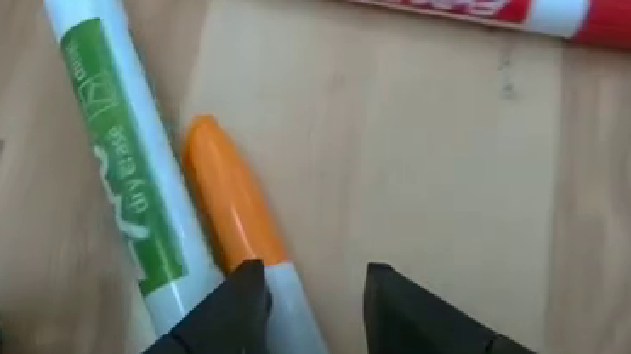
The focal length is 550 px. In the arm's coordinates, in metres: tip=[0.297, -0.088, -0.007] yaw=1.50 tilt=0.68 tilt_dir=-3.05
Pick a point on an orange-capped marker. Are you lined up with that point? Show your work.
Orange-capped marker: pixel (230, 206)
Spot straight below the gripper: (319, 295)
Offset right in the image ≈ -0.017 m
Offset up in the image ≈ 0.018 m
Image right, in the arm's axes = (cos(yaw), sin(yaw)) = (cos(1.50), sin(1.50)) = (0.071, 0.997)
Image up, in the arm's axes = (-sin(yaw), cos(yaw)) = (-0.997, 0.071)
Move = offset right × image right + offset up × image up = -0.017 × (0.071, 0.997) + 0.018 × (-0.997, 0.071) = (-0.019, -0.016) m
New position = tip + move = (0.297, -0.088) + (-0.019, -0.016) = (0.278, -0.104) m
Length of the move = √((-0.019)² + (-0.016)²) = 0.025 m
Lined up (within 0.02 m)? 0.025 ≥ 0.02, so no
